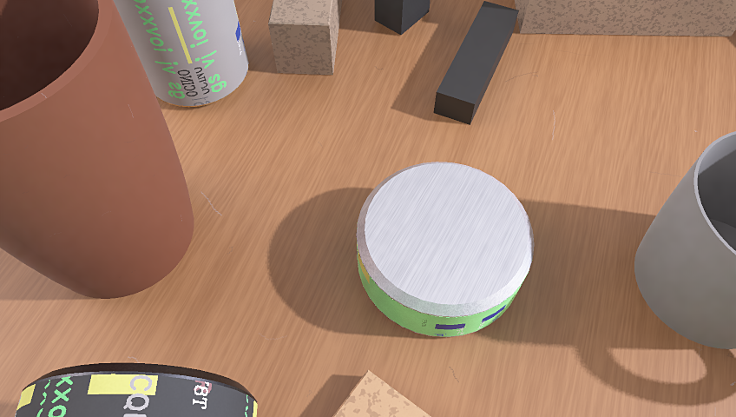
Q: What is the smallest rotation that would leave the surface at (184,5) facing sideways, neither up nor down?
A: roughly 0°
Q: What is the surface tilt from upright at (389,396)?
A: roughly 90°
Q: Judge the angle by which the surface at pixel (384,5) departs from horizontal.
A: roughly 90°
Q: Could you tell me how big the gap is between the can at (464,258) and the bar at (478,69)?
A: roughly 2 inches
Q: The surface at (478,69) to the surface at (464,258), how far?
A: roughly 6 inches
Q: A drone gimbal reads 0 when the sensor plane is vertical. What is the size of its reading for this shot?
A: roughly 58°
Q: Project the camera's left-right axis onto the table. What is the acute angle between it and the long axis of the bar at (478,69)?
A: roughly 66°
